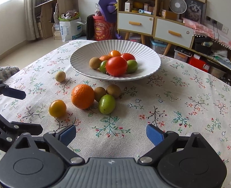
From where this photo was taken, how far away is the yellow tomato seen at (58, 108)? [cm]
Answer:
Roughly 17.2cm
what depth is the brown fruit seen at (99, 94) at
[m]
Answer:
Roughly 0.200m
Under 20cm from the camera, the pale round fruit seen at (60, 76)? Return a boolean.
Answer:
False
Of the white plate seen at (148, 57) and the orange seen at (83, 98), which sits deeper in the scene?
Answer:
The white plate
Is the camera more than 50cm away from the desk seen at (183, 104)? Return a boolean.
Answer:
False
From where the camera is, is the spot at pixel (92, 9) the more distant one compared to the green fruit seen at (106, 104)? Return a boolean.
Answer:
True
